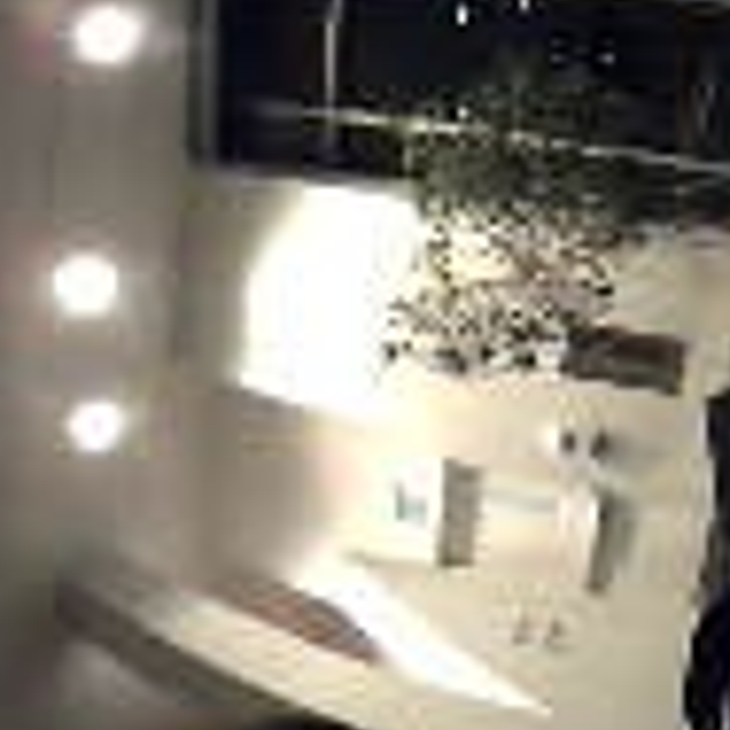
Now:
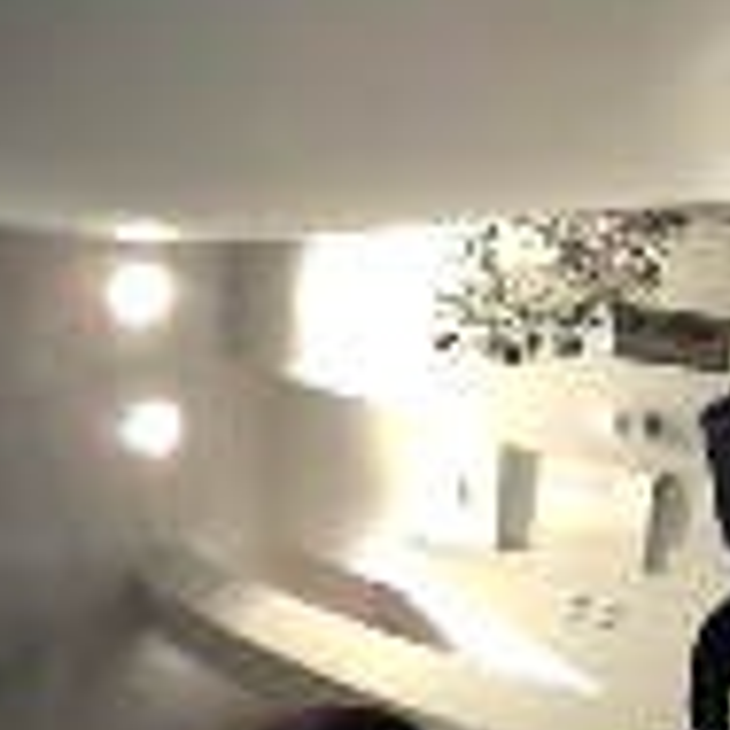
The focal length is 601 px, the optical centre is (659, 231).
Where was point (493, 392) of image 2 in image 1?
[439, 405]
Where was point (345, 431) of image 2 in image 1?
[286, 440]
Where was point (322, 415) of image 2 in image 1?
[263, 423]
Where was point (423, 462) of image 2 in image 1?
[365, 475]
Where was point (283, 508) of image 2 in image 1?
[221, 518]
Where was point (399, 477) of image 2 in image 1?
[340, 490]
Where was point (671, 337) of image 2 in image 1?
[621, 358]
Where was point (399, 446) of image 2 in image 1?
[341, 458]
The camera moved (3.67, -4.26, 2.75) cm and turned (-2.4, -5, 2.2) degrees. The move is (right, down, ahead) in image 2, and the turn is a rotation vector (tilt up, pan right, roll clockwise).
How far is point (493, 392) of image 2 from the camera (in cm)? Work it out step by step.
Match in image 1: (439, 405)
Lens distortion: too large to triangulate
Estimated depth ≈ 389.3 cm
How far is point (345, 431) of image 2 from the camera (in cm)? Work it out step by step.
Match in image 1: (286, 440)
Lens distortion: too large to triangulate
Estimated depth ≈ 387.1 cm
